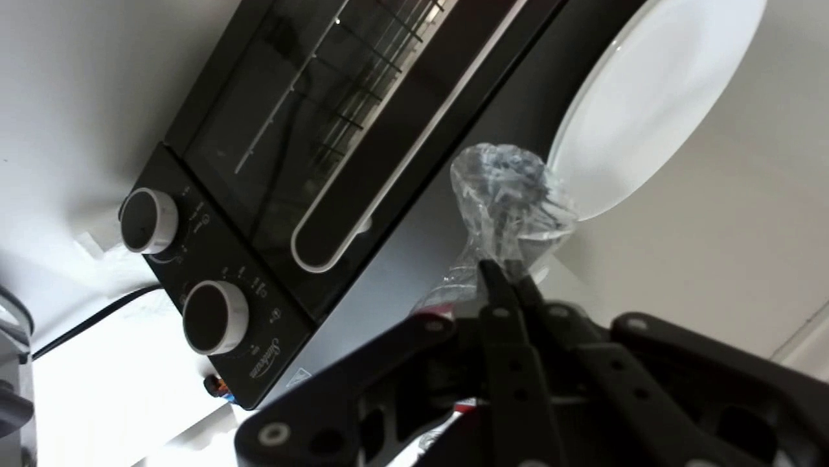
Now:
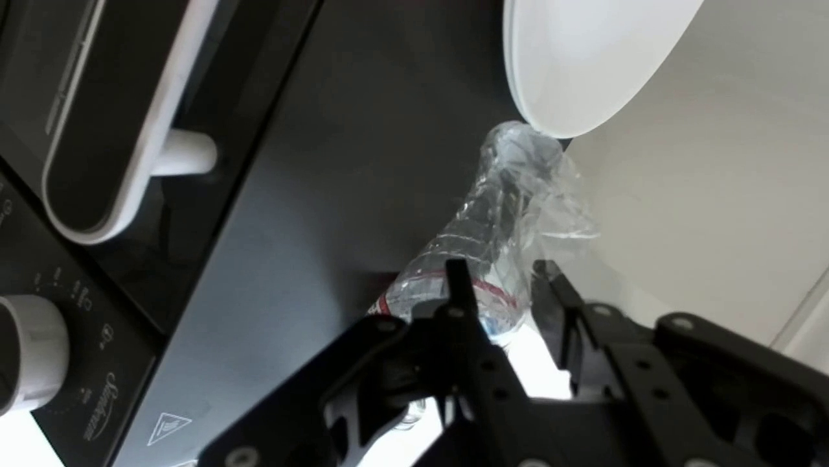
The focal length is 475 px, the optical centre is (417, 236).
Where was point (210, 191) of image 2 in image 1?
[362, 241]
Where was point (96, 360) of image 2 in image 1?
[266, 329]
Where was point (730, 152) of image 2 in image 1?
[731, 219]
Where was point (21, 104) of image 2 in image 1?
[220, 151]
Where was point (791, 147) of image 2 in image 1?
[784, 223]
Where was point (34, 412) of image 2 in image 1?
[211, 356]
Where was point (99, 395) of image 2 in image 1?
[265, 351]
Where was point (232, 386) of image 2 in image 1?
[338, 358]
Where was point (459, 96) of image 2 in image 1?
hidden
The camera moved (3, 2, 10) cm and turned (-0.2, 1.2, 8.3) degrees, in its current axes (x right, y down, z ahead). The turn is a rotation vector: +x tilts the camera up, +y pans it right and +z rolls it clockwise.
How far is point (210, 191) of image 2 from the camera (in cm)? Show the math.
In image 1: (362, 241)
Lens distortion: small
Corrected for the turn = (362, 241) rotated by (0.2, -1.2, -8.3) degrees = (353, 248)
Parallax in x = 353 − 210 = 143 px
Pixels from centre = 353 − 417 = -64 px
Depth = (focal length × move right − pixels from centre × move ahead) ÷ parallax = (475 × 3 − (-64) × 10) ÷ 143 = (1425 − (-640)) ÷ 143 = 2065 ÷ 143 = 14.4 cm
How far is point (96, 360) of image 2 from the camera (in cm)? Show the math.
In image 1: (266, 329)
Lens distortion: small
Corrected for the turn = (266, 329) rotated by (0.2, -1.2, -8.3) degrees = (270, 350)
Parallax in x = 270 − 96 = 174 px
Pixels from centre = 270 − 417 = -147 px
Depth = (focal length × move right − pixels from centre × move ahead) ÷ parallax = (475 × 3 − (-147) × 10) ÷ 174 = (1425 − (-1470)) ÷ 174 = 2895 ÷ 174 = 16.6 cm
